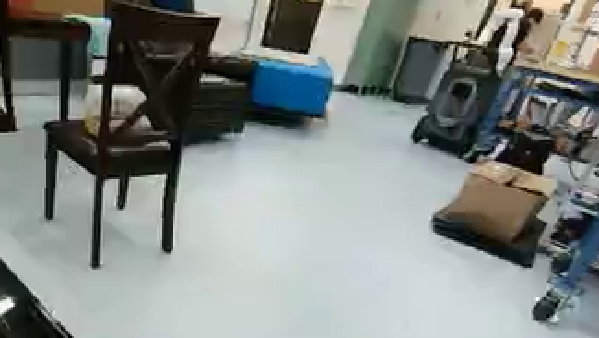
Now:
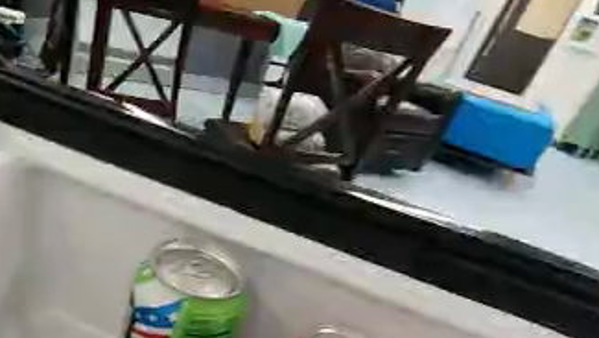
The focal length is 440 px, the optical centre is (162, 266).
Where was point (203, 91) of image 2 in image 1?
[37, 95]
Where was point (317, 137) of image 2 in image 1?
[144, 120]
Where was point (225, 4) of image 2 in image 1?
[34, 12]
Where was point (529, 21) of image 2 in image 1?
out of view
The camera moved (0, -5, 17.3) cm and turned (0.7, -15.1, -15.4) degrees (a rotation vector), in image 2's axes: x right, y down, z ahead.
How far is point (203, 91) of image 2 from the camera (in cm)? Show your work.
In image 1: (37, 95)
Lens distortion: small
With the camera's turn undone = (37, 95) rotated by (-0.7, 15.1, 15.4) degrees = (202, 94)
Disparity in y = 94 − 91 = 3 px, too small to triangulate
Depth by eye ≈ 358.0 cm
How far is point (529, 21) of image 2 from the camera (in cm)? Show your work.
In image 1: out of view, so can't triangulate
Depth by eye ≈ 506.6 cm
